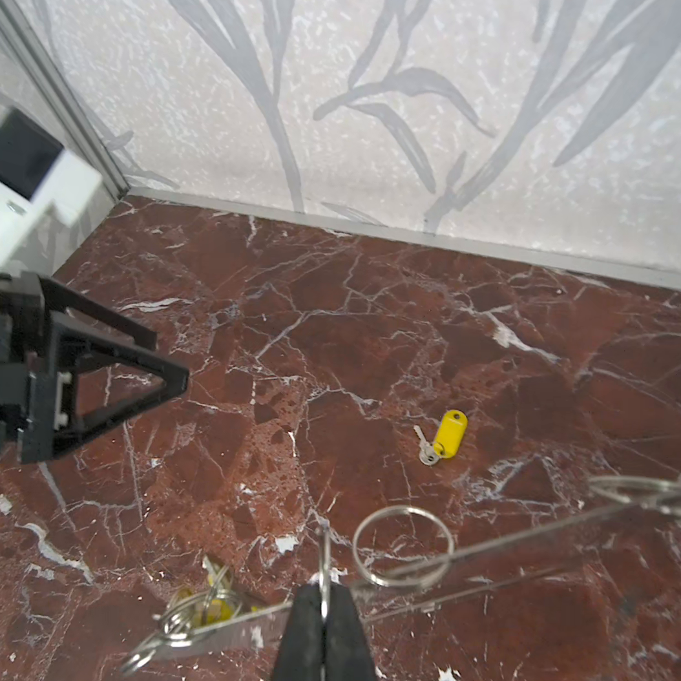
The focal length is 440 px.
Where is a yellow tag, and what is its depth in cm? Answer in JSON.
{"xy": [447, 441], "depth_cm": 41.0}
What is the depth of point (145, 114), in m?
0.666
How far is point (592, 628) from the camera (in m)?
0.317
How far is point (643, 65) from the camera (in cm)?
36.2
